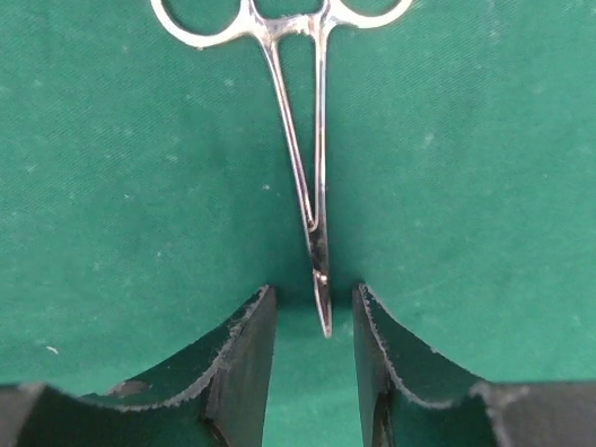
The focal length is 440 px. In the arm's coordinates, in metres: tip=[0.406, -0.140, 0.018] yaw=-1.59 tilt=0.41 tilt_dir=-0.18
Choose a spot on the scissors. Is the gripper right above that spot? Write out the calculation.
Scissors: at (315, 227)
Going straight down, the gripper lands at: (314, 290)
Error right in the picture: about 0.001 m
Error up in the picture: about 0.024 m
Picture right, in the arm's axes = (cos(yaw), sin(yaw)) = (cos(-1.59), sin(-1.59)) = (-0.019, -1.000)
Picture up, in the arm's axes = (-sin(yaw), cos(yaw)) = (1.000, -0.019)
Move = error right * picture right + error up * picture up = 0.001 * (-0.019, -1.000) + 0.024 * (1.000, -0.019) = (0.024, -0.001) m
Goal = tip + move = (0.406, -0.140) + (0.024, -0.001) = (0.430, -0.141) m
Distance to move = sqrt(0.024^2 + (-0.001)^2) = 0.024 m
Lined up (within 0.02 m)? 0.024 >= 0.02, so no
